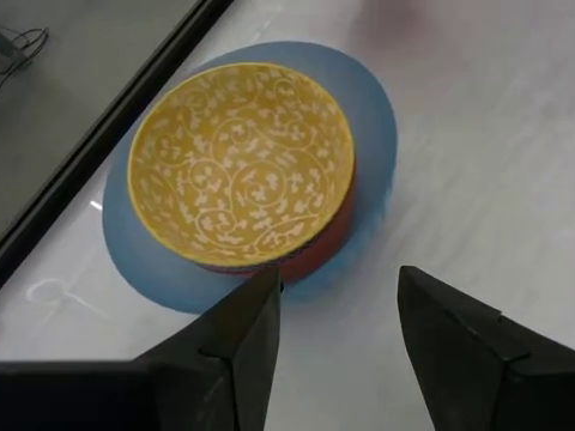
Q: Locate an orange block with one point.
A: Can't see any orange block
Q: depth of point column 16, row 272
A: 0.332 m
Q: Is point column 7, row 110 further back in the scene than the light blue bowl at column 375, row 132?
A: Yes
Q: Is a can visible?
A: No
Q: Locate the yellow patterned bowl and estimate the distance from the camera (m).
A: column 240, row 162, 0.218 m
Q: Find the orange-red bowl and give the pixel.
A: column 331, row 243
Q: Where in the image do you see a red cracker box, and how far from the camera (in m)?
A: Not found
